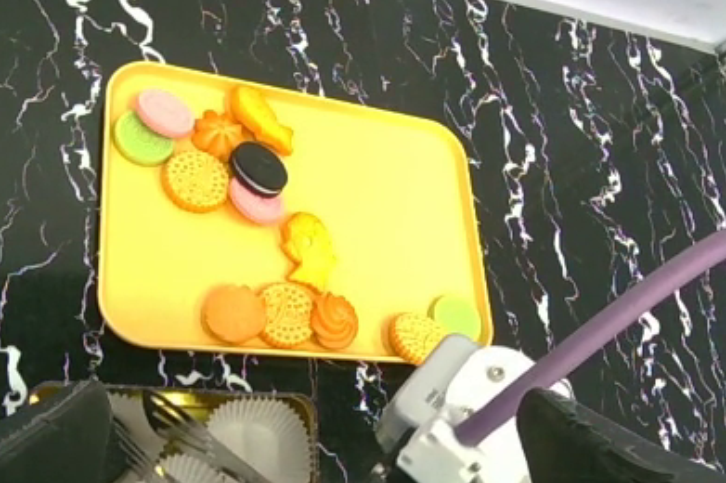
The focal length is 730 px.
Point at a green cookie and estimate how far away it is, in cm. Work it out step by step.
Position in the image: (138, 142)
Edge pixels: (116, 125), (164, 160)
Apparent size = √((164 - 116)² + (160 - 125)²) = 59 px
Physical size ≈ 4.1 cm
Distance = focal length × physical size / apparent size = 730 × 4.1 / 59 = 50.7 cm
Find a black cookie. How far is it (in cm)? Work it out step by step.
Position in the image: (257, 166)
Edge pixels: (233, 150), (283, 188)
Apparent size = √((283 - 233)² + (188 - 150)²) = 63 px
Physical size ≈ 4.6 cm
Distance = focal length × physical size / apparent size = 730 × 4.6 / 63 = 53.3 cm
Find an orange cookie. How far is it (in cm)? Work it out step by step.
Position in the image: (195, 179)
Edge pixels: (164, 182), (227, 182)
Apparent size = 227 - 164 = 63 px
Physical size ≈ 4.5 cm
Distance = focal length × physical size / apparent size = 730 × 4.5 / 63 = 52.1 cm
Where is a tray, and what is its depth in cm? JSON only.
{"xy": [381, 175], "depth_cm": 60.5}
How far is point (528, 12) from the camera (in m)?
0.77
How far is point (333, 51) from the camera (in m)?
0.63
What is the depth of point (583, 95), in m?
0.76
